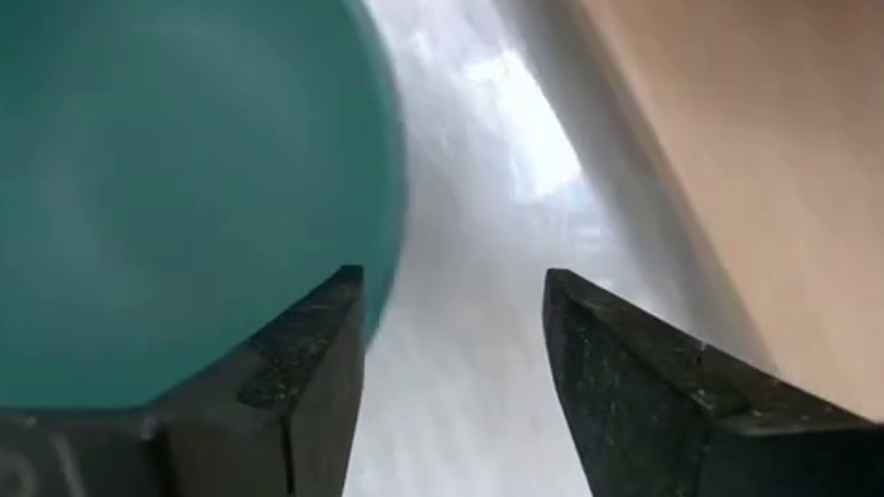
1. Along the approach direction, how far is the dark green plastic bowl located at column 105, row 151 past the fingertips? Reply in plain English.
I'd say 8 cm.
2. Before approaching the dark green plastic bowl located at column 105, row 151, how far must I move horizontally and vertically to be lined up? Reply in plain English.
That's 10 cm to the left and 0 cm up.
